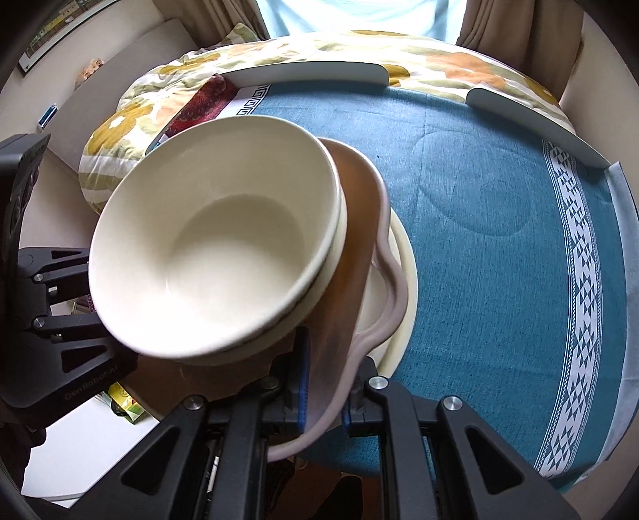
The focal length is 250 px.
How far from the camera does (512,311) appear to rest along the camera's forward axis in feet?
0.458

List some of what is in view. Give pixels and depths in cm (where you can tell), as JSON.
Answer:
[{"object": "cream plate", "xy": [411, 288]}, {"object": "teal tablecloth", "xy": [499, 248], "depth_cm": 15.7}]

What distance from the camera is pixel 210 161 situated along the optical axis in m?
0.117

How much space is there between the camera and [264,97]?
0.872 feet

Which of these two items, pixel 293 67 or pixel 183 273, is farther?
pixel 293 67

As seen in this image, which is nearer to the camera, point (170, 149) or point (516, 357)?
point (170, 149)

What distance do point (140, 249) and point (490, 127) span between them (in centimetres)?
34.3

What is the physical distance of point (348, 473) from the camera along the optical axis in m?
0.126

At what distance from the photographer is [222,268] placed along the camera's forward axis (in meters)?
0.121

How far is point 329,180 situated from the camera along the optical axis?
0.083 m

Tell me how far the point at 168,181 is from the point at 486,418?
9.76 inches

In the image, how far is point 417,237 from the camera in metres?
0.170

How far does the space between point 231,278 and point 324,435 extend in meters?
0.112

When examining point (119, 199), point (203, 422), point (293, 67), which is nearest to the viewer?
point (203, 422)

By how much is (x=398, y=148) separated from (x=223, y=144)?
0.529 ft

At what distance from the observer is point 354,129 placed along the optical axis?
0.218 m

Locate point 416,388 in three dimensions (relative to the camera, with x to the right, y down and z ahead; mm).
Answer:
(61, 72, 135)

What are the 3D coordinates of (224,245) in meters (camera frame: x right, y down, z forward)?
(-0.052, -0.015, 0.126)
